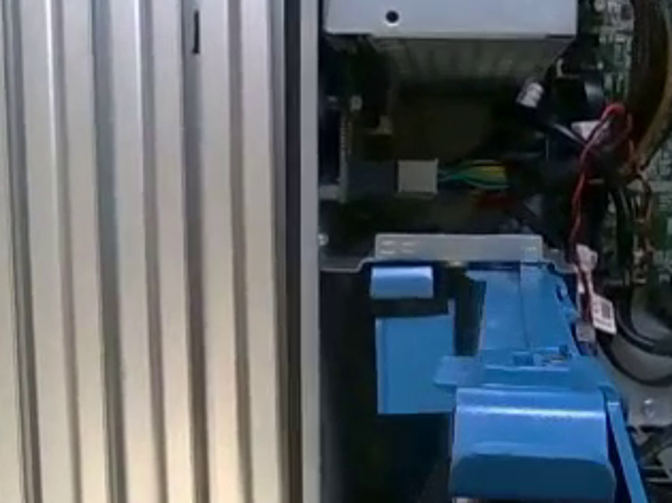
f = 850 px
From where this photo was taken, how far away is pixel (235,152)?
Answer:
Roughly 38.6 centimeters.
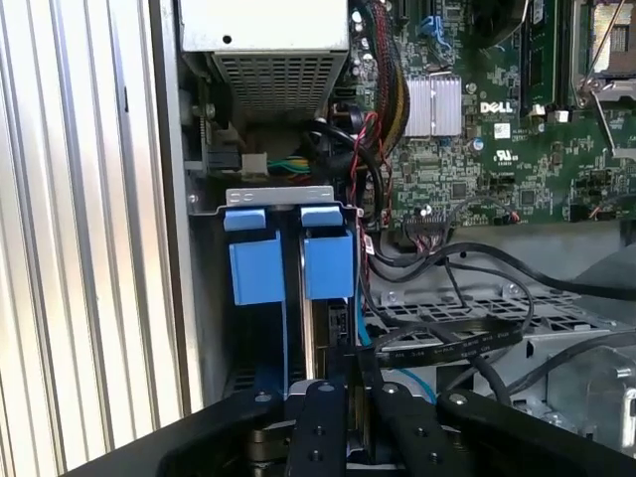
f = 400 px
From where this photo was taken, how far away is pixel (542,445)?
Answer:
Roughly 7.8 centimeters.
